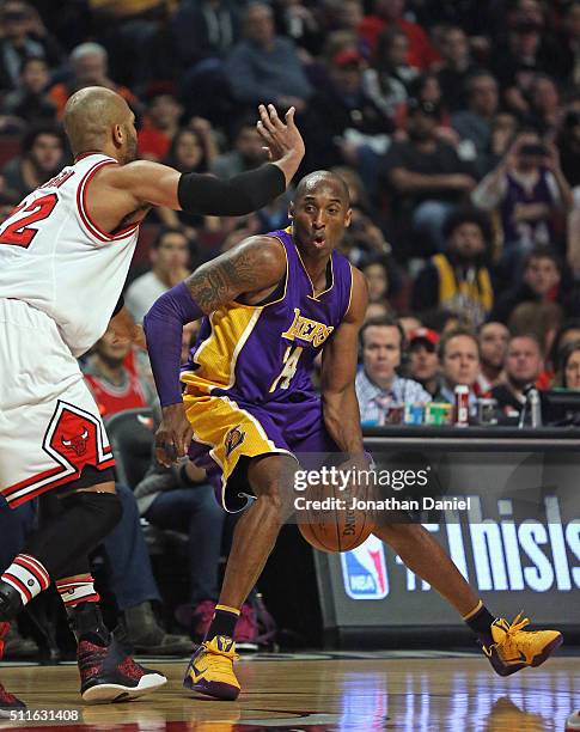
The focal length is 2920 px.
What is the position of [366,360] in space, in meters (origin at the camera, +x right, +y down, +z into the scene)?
(0.45, -0.03, 17.31)

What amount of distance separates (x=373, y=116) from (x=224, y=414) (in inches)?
640

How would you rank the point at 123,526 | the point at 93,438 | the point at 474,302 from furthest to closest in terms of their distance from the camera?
the point at 474,302
the point at 123,526
the point at 93,438

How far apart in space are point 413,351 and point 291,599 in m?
3.66

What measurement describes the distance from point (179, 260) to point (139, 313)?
0.45 m

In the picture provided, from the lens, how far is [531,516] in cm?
1507

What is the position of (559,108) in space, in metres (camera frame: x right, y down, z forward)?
(2.81, -2.69, 30.44)

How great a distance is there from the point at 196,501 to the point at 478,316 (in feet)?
28.0

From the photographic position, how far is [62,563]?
30.7 feet

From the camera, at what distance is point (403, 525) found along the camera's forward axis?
1128cm

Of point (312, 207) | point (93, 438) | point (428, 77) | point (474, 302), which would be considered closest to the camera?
point (93, 438)

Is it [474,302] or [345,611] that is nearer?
[345,611]

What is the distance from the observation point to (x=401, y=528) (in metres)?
11.3

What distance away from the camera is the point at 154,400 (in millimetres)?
16500

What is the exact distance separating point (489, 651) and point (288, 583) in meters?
4.19

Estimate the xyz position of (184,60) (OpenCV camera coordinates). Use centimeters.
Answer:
(-97, -283, 2702)

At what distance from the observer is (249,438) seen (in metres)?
10.9

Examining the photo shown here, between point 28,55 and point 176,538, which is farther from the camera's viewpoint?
point 28,55

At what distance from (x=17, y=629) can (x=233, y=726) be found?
20.0 feet

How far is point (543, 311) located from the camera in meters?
21.9

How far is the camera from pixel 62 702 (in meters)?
9.77

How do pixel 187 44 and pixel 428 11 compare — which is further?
pixel 428 11

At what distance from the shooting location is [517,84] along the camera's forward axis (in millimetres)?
31641
